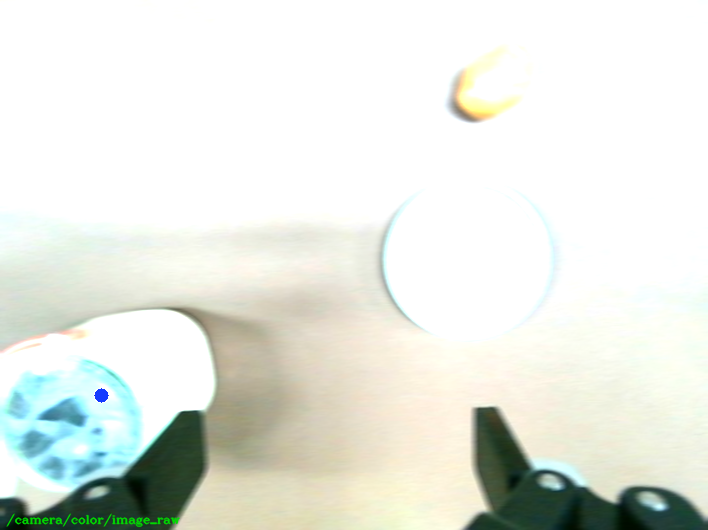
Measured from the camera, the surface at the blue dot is 45 centimeters away.
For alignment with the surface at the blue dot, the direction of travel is left.
